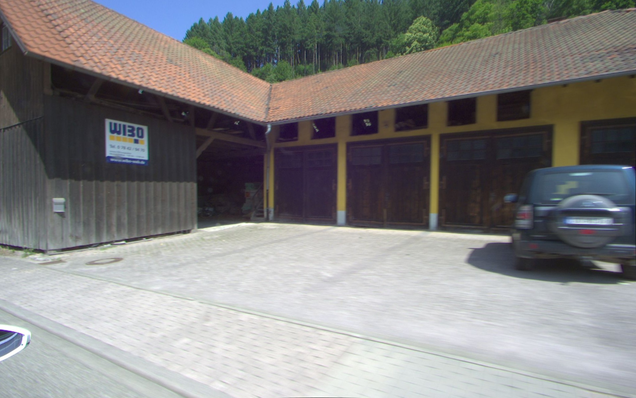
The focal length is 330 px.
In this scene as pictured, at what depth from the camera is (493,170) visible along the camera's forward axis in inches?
439

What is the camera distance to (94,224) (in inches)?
378

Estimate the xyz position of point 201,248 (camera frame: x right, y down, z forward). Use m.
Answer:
(-3.38, 1.22, 9.41)

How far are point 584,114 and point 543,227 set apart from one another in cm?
698

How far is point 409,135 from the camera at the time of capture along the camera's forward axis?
12638 mm

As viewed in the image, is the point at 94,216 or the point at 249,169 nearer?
the point at 94,216

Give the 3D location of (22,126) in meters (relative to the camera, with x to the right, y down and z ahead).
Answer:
(-8.58, -2.20, 9.42)

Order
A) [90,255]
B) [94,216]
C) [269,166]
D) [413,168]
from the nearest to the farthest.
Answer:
1. [90,255]
2. [94,216]
3. [413,168]
4. [269,166]

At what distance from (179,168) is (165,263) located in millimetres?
5165

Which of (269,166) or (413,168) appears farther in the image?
(269,166)

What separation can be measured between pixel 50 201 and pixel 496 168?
1349 centimetres

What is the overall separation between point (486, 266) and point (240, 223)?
487 inches

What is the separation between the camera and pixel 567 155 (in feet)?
33.1

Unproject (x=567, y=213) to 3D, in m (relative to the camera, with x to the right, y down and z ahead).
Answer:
(3.85, 0.12, 5.01)

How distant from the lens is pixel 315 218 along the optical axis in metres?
14.9

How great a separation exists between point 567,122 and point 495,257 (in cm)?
573

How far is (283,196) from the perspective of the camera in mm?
15857

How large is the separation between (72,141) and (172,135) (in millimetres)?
3139

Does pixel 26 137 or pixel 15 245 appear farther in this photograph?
pixel 15 245

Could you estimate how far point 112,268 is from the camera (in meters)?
7.27

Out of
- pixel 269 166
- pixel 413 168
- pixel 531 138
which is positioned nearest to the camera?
pixel 531 138

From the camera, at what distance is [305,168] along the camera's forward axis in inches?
597

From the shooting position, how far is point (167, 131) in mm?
11479
